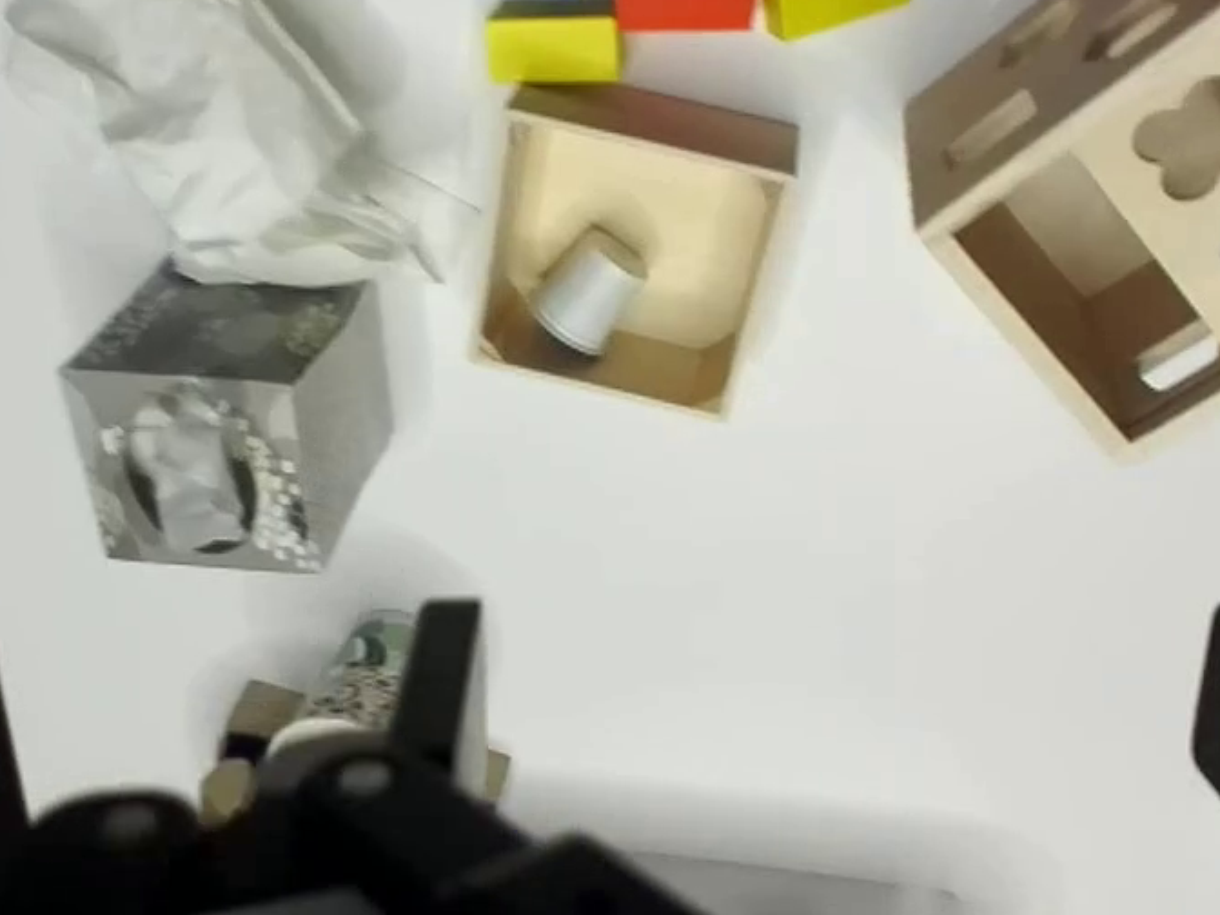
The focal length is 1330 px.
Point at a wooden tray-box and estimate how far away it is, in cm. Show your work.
Location: (652, 166)
Edges: (593, 385), (662, 95)
Size in pixels = sqrt((662 - 593)**2 + (385 - 95)**2) = 298 px
Real size ~ 14.6 cm
Depth = focal length * real size / size in pixels = 1330 * 14.6 / 298 = 65.2 cm
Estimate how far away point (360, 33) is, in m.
0.634
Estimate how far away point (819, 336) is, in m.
0.684
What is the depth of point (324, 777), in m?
0.114
